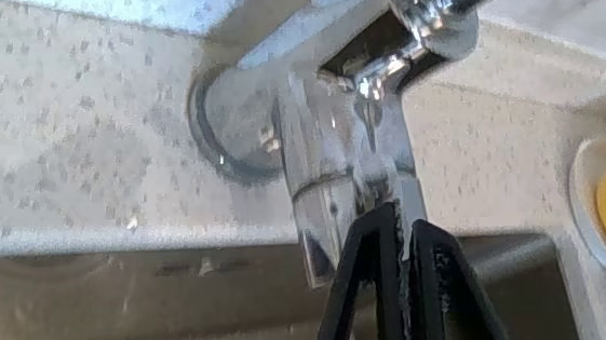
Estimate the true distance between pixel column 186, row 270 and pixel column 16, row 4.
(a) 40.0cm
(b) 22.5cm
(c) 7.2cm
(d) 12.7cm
(d) 12.7cm
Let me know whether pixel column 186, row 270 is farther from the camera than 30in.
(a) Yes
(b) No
(b) No
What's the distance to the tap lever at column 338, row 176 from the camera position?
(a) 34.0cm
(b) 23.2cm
(b) 23.2cm
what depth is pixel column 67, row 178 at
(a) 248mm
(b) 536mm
(a) 248mm
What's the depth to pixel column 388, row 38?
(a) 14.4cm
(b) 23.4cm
(b) 23.4cm
